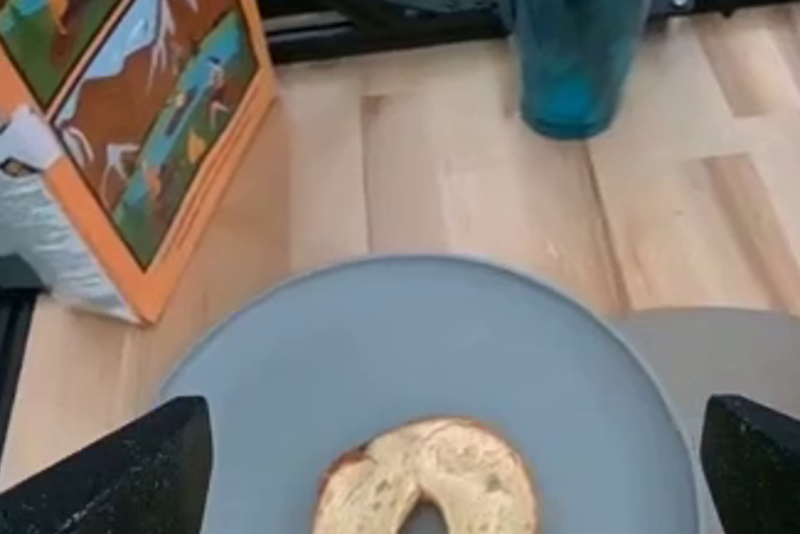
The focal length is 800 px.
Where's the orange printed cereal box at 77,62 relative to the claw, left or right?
For the orange printed cereal box at 77,62, it's left.

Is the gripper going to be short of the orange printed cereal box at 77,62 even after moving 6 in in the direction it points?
yes

